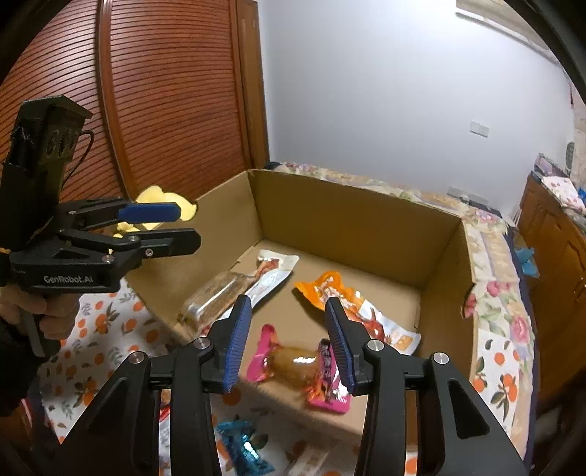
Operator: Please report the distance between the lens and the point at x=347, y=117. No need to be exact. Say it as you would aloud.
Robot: one thousand six hundred sixty-one millimetres
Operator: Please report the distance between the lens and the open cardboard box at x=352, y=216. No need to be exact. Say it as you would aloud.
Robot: two hundred seventy-six millimetres
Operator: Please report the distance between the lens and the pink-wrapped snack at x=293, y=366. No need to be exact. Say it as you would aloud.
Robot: one hundred eighty-five millimetres
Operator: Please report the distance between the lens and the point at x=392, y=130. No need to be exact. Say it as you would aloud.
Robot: one thousand five hundred forty millimetres
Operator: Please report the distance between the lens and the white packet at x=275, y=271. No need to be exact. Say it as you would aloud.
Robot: two hundred ninety-four millimetres
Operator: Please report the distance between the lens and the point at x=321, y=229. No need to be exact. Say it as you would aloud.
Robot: three hundred thirteen millimetres
